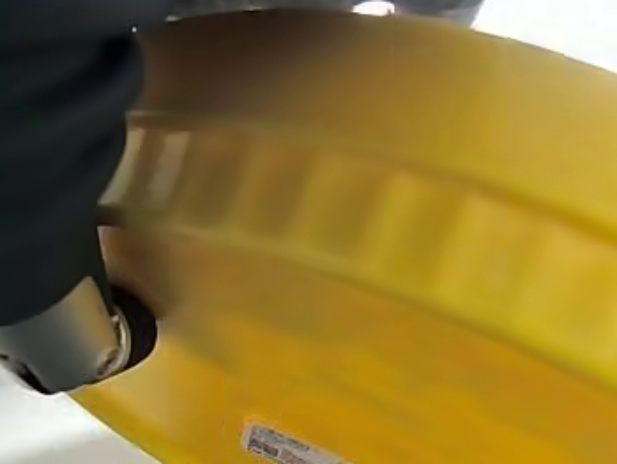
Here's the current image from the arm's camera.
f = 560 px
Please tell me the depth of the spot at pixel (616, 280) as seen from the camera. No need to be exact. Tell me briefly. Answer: The range from the camera to the spot at pixel (616, 280) is 7 cm.
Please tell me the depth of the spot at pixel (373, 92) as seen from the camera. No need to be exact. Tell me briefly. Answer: The range from the camera to the spot at pixel (373, 92) is 8 cm.
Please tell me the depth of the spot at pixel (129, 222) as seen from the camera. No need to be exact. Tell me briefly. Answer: The range from the camera to the spot at pixel (129, 222) is 8 cm.
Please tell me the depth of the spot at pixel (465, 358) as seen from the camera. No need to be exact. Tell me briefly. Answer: The range from the camera to the spot at pixel (465, 358) is 10 cm.
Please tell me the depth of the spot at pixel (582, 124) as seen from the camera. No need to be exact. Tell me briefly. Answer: The range from the camera to the spot at pixel (582, 124) is 7 cm.
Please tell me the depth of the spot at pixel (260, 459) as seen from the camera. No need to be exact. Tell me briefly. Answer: The range from the camera to the spot at pixel (260, 459) is 16 cm.
